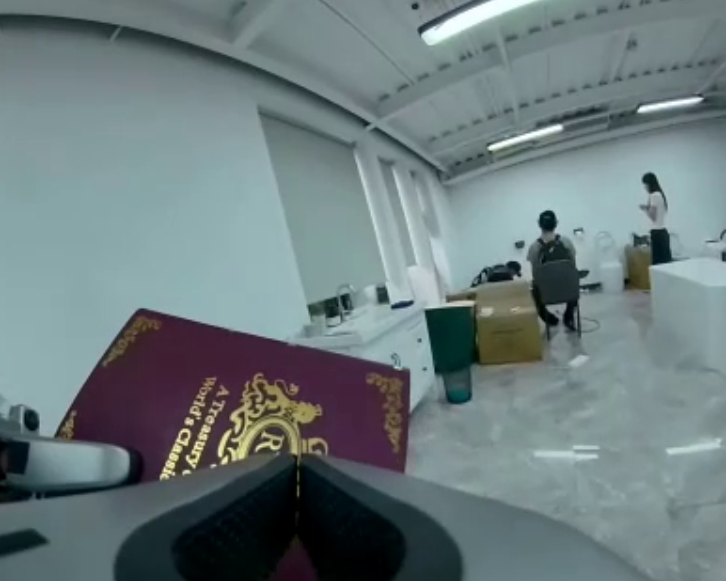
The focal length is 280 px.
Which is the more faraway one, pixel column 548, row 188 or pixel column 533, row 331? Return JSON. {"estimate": "pixel column 548, row 188"}
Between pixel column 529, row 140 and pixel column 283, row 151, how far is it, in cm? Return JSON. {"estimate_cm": 417}
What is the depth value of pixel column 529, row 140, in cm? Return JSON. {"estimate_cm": 419}
